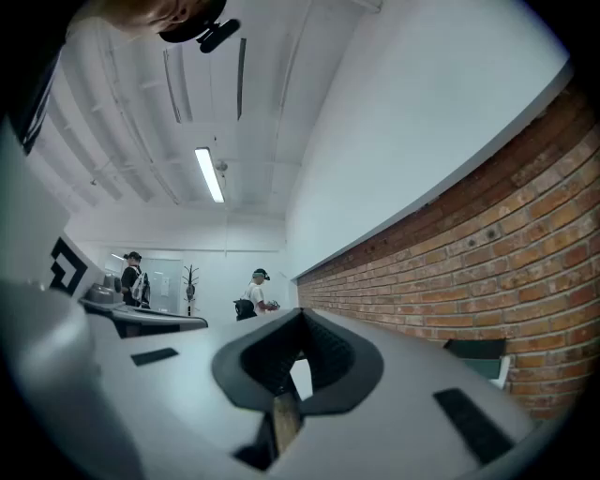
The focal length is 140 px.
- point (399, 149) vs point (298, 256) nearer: point (399, 149)
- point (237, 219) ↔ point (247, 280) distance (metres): 1.55
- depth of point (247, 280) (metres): 3.01
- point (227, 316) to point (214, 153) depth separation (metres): 0.65
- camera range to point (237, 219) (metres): 3.42
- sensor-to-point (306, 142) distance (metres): 1.93
